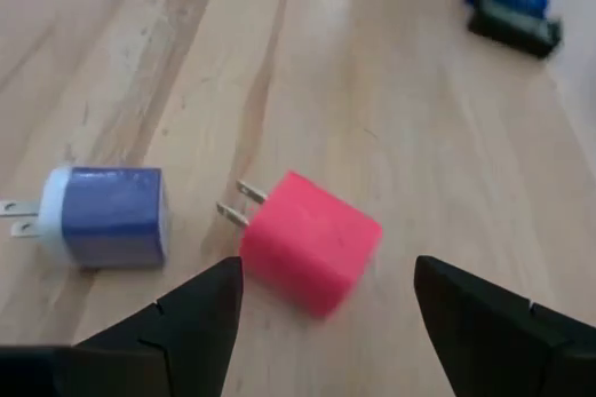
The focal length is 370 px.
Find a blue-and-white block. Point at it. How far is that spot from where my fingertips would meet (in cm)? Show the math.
Where the fingertips would meet: pixel (326, 272), depth ≈ 10.9 cm
Blue-and-white block: pixel (105, 217), depth ≈ 11.6 cm
Forward = object depth - fingertip depth = 11.6 - 10.9 = 0.7 cm
Right of the fingertips ≈ -6.8 cm
Down from the fingertips ≈ -1.6 cm
Straight-line distance = √(forward² + right² + down²) = √(0.7² + (-6.8)² + (-1.6)²) = 7.0 cm
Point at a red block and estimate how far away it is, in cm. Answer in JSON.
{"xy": [311, 257], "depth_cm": 11.7}
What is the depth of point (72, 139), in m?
0.163
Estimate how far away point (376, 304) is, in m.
0.145
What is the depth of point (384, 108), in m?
0.210
